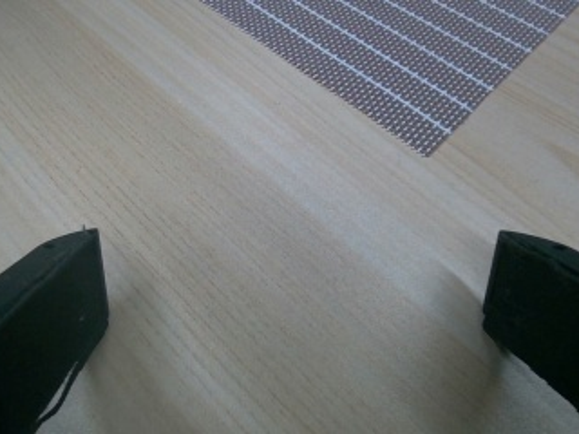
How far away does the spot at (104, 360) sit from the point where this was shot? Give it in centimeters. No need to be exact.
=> 9 cm
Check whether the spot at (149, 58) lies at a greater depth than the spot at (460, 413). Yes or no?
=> Yes
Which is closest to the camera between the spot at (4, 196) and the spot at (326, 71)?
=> The spot at (4, 196)
